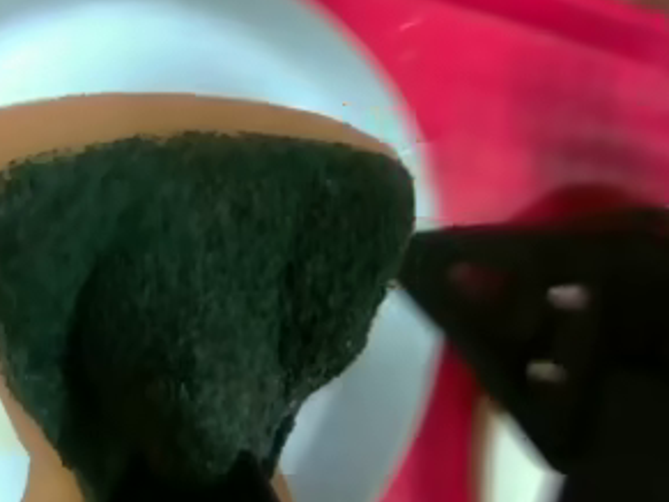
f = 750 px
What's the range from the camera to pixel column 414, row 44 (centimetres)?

25.5 centimetres

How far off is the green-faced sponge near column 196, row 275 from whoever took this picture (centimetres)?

8.4 centimetres

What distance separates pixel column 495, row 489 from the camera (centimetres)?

28.4 centimetres

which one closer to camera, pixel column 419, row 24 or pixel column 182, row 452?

pixel column 182, row 452

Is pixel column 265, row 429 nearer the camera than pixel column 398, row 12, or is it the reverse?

pixel column 265, row 429

